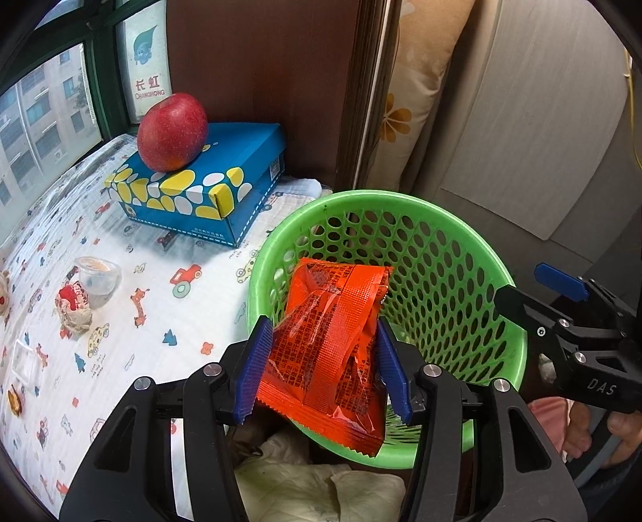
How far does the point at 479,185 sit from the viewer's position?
471mm

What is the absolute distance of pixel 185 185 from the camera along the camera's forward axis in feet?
0.686

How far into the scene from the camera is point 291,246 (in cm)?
23.3

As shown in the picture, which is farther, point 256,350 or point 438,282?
point 438,282

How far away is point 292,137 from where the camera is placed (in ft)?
1.010

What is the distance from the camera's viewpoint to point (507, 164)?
40.1 cm

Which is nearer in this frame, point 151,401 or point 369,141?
point 151,401

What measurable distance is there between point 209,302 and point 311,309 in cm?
16.2

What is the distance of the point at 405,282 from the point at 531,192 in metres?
0.417

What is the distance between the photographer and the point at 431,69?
1.254 feet

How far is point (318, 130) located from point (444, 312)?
11.70 inches

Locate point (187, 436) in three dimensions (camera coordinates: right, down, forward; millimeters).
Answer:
(-35, 46, 44)

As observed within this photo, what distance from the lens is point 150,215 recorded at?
0.267 metres

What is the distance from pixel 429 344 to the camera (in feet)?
1.083

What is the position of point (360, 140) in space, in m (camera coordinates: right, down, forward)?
(0.056, -0.178, 0.339)

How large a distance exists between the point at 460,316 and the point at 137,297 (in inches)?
15.75

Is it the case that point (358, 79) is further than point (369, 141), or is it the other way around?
point (369, 141)
